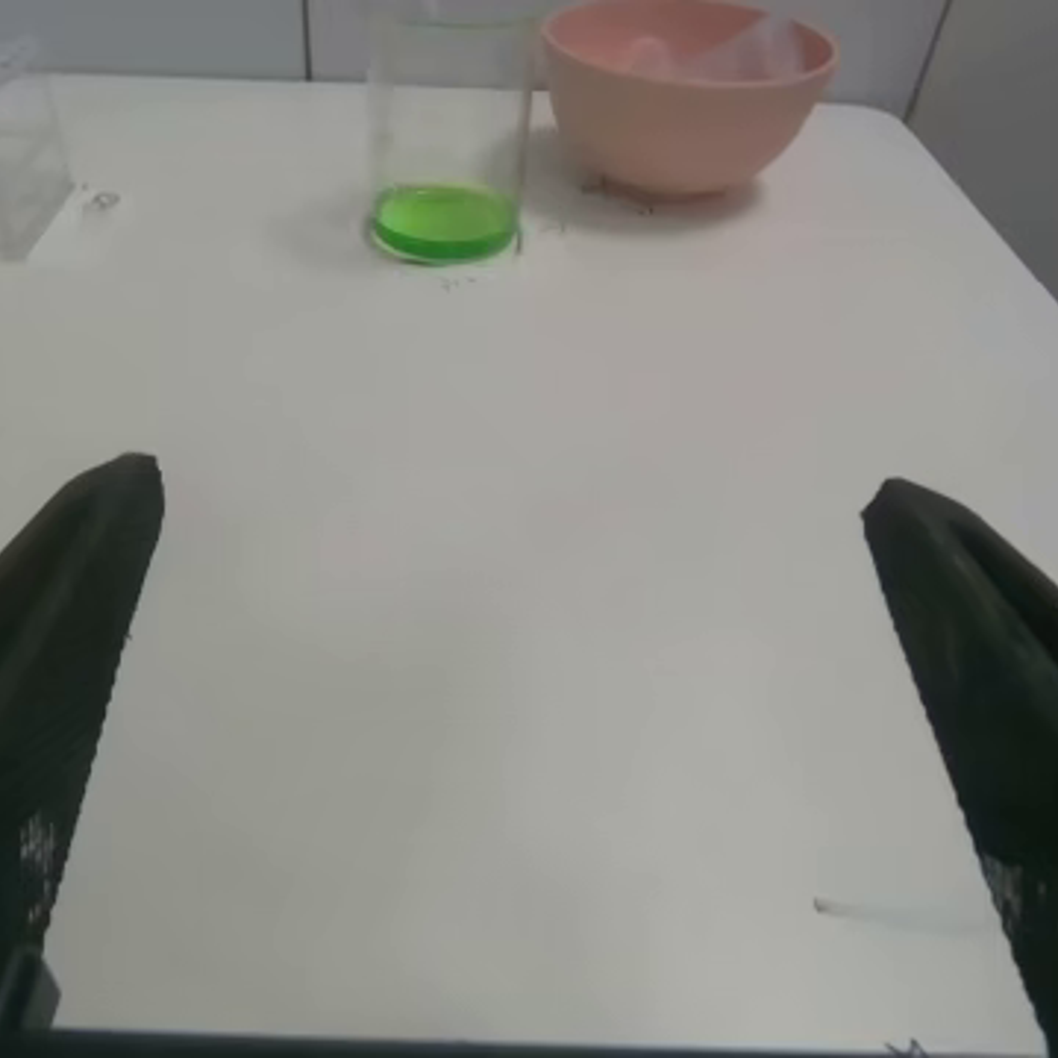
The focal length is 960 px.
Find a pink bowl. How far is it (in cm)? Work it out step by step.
Position in the image: (680, 136)
Endpoints: (553, 98), (818, 98)
Apparent size = 818 − 553 = 265 px
Real size ≈ 12.6 cm
Depth = focal length × real size ÷ apparent size = 960 × 12.6 ÷ 265 = 45.6 cm
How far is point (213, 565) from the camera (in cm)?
30.6
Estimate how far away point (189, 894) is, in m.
0.226
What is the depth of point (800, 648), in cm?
28.8
